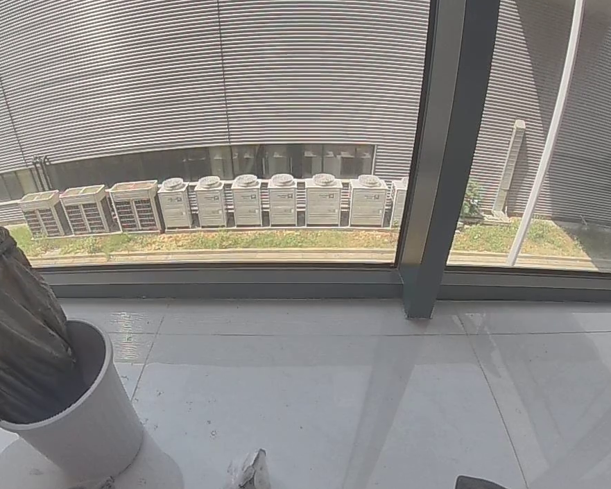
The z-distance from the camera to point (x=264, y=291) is 94.7 cm.
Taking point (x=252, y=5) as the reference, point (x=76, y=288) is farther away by 23.5 cm.
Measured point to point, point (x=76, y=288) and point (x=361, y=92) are 91.8 cm apart.
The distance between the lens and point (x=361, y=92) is 78.9 cm.
